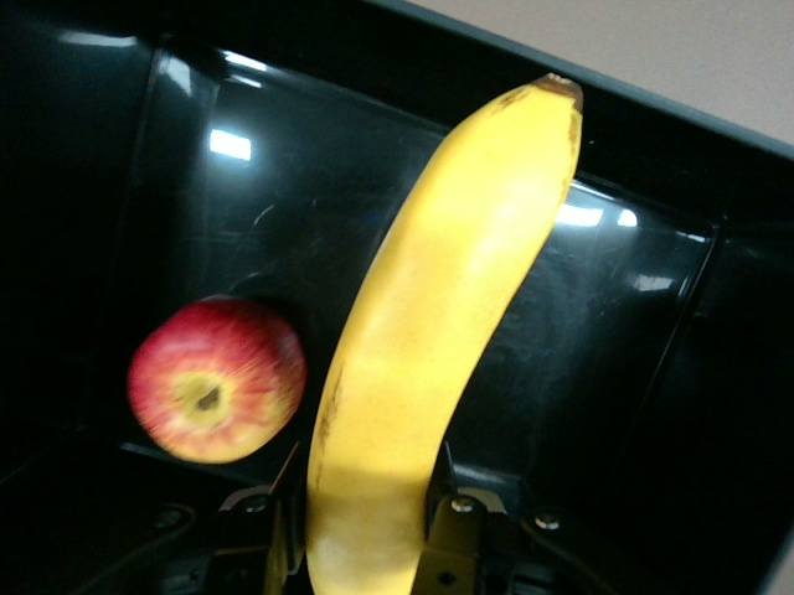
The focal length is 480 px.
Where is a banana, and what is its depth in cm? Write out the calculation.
Pixel: (446, 322)
Endpoints: (354, 303), (482, 353)
Span in pixels = √((482 - 354)² + (353 - 303)²) = 137 px
True span ≈ 3.3 cm
Distance from the camera = focal length · true span / span in pixels = 480 · 3.3 / 137 = 11.6 cm
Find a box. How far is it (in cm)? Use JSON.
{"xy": [645, 372], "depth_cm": 26.8}
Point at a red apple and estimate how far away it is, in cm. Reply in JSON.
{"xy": [217, 398], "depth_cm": 19.1}
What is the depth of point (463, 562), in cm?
9.0
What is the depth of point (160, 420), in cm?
19.5
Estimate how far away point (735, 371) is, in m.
0.223
